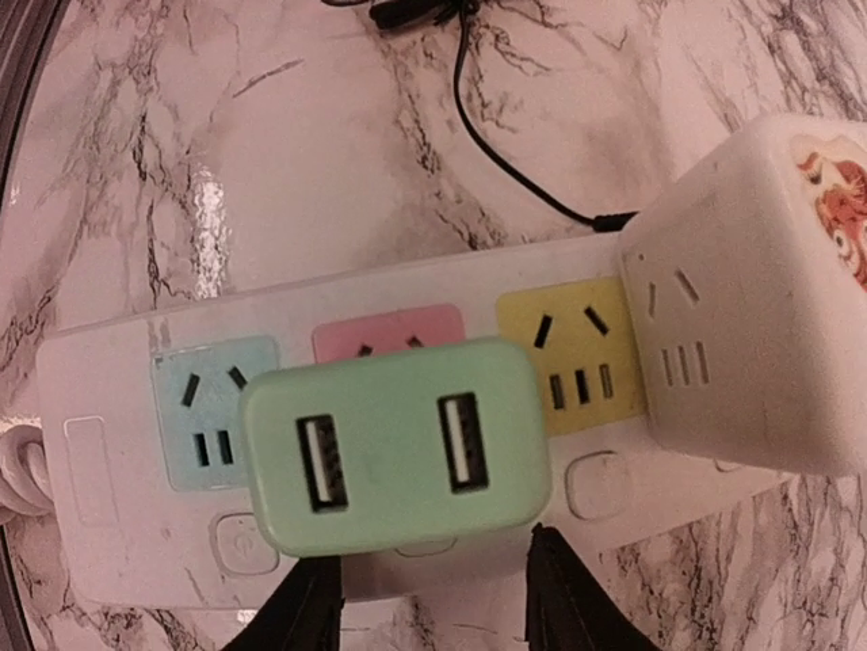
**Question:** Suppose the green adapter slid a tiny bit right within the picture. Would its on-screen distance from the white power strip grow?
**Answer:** Yes.

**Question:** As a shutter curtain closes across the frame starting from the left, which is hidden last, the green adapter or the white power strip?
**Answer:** The green adapter.

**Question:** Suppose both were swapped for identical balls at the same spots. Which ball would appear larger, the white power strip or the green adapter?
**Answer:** The green adapter.

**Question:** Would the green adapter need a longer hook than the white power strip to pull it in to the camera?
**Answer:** No.

